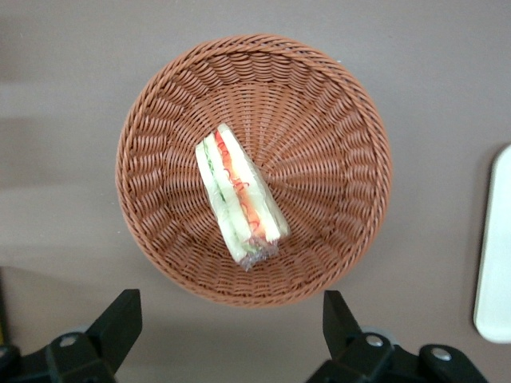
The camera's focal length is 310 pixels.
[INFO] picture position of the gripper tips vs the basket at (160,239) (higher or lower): Lower
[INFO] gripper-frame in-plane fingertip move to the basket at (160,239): Left: 10.3 cm, then down: 3.4 cm
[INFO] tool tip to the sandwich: 14.1 cm
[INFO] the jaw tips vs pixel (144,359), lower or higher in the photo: Higher
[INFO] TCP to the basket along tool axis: 20.2 cm
